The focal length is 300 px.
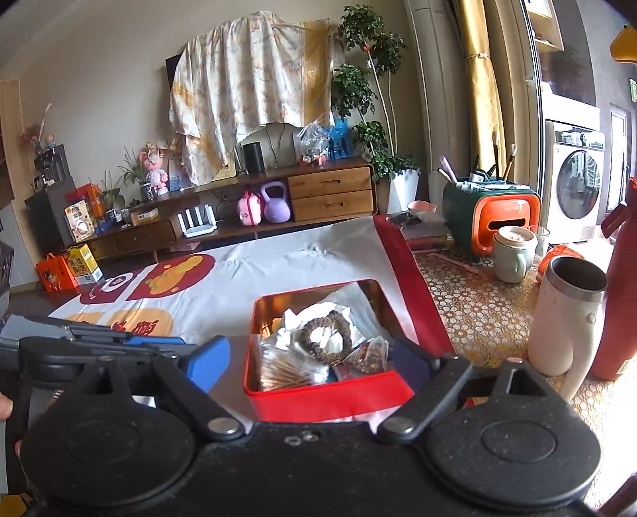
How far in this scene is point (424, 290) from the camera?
1.427 feet

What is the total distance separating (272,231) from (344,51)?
4.226 ft

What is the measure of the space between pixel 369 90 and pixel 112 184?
2028 mm

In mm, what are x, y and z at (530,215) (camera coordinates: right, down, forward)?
(425, -108, 460)

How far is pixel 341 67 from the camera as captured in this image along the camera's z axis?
1.425m

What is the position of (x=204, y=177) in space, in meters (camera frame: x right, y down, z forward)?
(-0.736, -0.627, 1.846)

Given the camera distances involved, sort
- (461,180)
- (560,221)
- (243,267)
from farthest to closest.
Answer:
1. (560,221)
2. (243,267)
3. (461,180)

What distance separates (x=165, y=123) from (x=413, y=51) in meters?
1.717

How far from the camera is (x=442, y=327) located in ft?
1.203

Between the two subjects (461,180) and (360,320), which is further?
(461,180)

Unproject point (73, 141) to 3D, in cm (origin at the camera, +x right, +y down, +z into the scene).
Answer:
(-202.5, -109.5, 171.3)

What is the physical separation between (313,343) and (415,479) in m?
0.248

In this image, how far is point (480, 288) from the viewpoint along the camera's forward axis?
44.0cm

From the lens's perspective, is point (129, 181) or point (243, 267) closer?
point (243, 267)

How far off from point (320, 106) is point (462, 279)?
154.6 centimetres

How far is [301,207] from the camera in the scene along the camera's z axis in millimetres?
1722

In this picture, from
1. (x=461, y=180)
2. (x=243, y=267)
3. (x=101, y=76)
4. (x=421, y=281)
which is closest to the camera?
(x=421, y=281)

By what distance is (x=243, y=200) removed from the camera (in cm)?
173.4

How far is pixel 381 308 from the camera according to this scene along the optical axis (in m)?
0.387

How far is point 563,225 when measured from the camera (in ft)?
4.411

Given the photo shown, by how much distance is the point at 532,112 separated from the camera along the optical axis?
3.394ft

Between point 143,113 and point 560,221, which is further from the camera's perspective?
point 143,113

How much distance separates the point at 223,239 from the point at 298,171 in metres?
0.722
